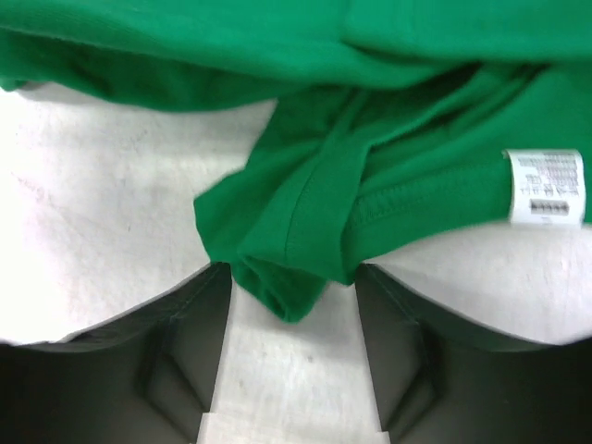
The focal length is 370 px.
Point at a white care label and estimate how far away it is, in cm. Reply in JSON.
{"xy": [546, 185], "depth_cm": 14.2}
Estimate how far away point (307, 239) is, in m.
0.13
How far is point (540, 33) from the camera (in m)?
0.12
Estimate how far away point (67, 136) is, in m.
0.21
